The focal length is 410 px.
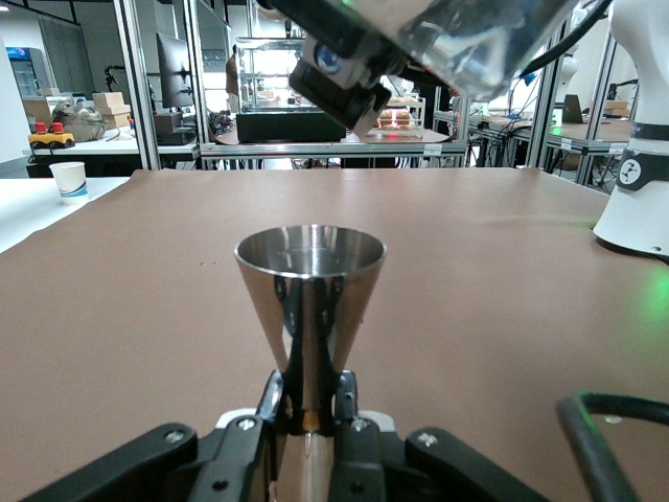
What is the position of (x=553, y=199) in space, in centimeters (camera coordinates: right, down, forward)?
(48.9, -12.7, 91.2)

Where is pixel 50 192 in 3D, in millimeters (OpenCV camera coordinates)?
(-701, -153, 980)

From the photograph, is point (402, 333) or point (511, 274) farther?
point (511, 274)

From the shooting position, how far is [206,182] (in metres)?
1.068

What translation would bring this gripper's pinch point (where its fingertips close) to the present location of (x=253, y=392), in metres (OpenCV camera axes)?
(-0.060, 0.052, 0.171)

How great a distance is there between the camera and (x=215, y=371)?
361 millimetres

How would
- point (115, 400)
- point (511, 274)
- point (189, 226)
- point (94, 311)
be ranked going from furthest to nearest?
point (189, 226), point (511, 274), point (94, 311), point (115, 400)

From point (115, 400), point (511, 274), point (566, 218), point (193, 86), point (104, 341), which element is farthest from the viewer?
point (193, 86)

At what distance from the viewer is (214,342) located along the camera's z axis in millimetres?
402

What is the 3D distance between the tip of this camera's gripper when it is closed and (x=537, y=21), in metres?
0.190

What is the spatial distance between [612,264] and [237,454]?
2.095 feet

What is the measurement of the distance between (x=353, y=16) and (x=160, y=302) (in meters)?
0.390

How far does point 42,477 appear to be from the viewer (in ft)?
0.861

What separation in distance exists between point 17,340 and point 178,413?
220 mm

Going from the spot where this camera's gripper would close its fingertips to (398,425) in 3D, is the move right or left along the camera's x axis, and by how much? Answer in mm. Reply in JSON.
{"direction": "right", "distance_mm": 56}

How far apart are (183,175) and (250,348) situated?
898 millimetres

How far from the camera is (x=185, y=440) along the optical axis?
0.357 ft

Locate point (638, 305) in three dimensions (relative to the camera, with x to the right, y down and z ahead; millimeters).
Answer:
(353, 59, 472)

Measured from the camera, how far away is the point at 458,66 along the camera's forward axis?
7.56 inches

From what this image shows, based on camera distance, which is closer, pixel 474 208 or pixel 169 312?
pixel 169 312

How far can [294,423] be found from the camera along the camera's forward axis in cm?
14.0

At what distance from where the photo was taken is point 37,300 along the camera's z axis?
47.9 cm

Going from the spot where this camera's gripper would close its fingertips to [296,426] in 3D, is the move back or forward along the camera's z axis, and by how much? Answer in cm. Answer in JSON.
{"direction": "back", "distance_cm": 2.4}

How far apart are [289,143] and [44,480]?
166.6cm

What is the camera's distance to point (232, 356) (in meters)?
0.383

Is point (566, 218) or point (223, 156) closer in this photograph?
point (566, 218)

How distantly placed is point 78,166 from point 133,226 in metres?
0.306
